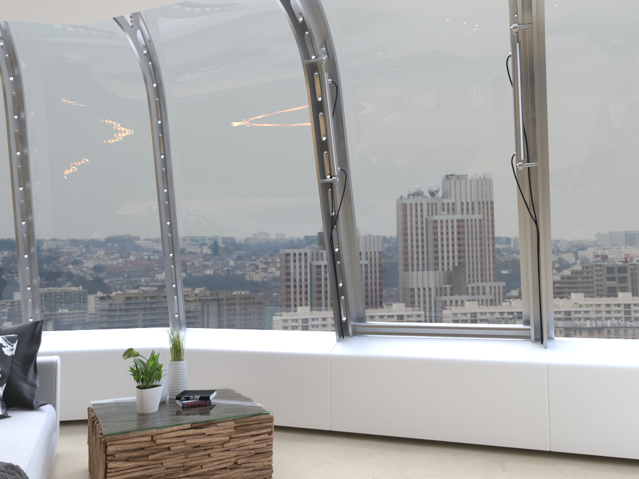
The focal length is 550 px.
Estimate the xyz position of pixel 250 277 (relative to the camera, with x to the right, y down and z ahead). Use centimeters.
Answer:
(-62, 34, 495)

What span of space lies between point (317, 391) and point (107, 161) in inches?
106

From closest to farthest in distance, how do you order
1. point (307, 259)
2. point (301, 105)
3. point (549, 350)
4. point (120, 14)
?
point (120, 14) → point (549, 350) → point (301, 105) → point (307, 259)

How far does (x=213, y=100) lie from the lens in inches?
183

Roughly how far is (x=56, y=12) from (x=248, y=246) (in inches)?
90.3

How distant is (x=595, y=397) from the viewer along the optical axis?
11.7ft

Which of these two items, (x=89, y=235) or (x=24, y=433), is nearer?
(x=24, y=433)

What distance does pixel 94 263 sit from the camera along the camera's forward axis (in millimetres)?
5059

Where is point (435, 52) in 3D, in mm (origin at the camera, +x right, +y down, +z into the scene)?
(827, -1335, 3953)

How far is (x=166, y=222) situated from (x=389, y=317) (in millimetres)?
2119

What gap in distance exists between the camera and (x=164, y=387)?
362 cm

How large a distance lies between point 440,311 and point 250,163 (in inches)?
78.2

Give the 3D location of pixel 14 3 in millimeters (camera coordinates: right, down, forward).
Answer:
(-1834, -1421, 3330)

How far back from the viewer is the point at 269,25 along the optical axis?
4135 mm

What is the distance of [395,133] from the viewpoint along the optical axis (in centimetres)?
421

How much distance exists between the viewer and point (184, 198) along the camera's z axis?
16.4ft

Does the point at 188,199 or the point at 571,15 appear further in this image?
the point at 188,199

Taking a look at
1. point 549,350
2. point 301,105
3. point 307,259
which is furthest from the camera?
point 307,259

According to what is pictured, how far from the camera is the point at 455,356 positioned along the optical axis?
3.94 metres

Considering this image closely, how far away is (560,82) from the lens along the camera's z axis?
3.74 meters

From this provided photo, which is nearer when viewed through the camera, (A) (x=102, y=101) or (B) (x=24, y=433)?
(B) (x=24, y=433)

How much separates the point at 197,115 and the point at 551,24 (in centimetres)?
282

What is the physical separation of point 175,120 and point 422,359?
9.48 ft
